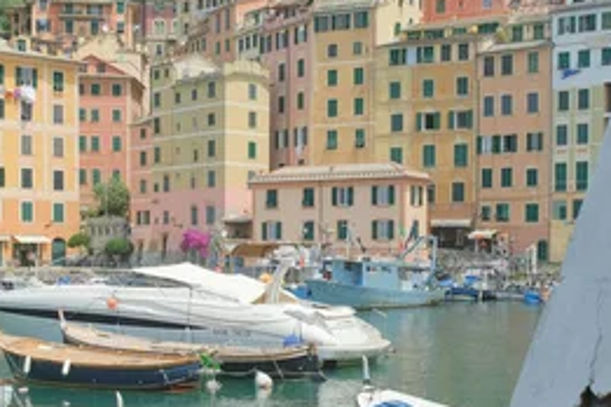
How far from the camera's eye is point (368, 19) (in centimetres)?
7560

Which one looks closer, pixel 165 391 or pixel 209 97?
pixel 165 391

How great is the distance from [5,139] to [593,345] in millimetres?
71461

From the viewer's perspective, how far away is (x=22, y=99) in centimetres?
7206

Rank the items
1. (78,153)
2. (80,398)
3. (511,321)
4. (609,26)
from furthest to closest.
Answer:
(78,153) > (609,26) > (511,321) > (80,398)

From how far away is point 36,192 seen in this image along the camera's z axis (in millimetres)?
73987

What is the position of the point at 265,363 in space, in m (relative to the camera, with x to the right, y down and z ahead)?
(-1.06, 4.26, 31.69)

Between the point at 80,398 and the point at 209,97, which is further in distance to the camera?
the point at 209,97

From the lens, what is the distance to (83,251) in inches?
2979

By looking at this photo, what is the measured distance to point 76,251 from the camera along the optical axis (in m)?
75.6

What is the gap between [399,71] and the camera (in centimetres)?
7473

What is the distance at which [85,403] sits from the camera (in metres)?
27.1

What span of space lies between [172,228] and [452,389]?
162 feet

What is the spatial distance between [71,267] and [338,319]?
38.8 metres

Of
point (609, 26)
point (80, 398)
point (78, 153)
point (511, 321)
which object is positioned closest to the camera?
point (80, 398)

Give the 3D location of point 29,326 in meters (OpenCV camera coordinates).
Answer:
(-8.44, 3.74, 36.34)

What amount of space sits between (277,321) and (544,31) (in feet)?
132

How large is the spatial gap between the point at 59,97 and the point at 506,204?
28.3 meters

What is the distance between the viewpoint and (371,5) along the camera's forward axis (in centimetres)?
7536

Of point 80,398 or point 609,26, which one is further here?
point 609,26

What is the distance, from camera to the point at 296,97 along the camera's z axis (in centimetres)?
7936

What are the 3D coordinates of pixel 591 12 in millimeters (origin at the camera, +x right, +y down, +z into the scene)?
(15575, -10348, 66870)

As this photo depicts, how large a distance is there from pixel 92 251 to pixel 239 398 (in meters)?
50.9
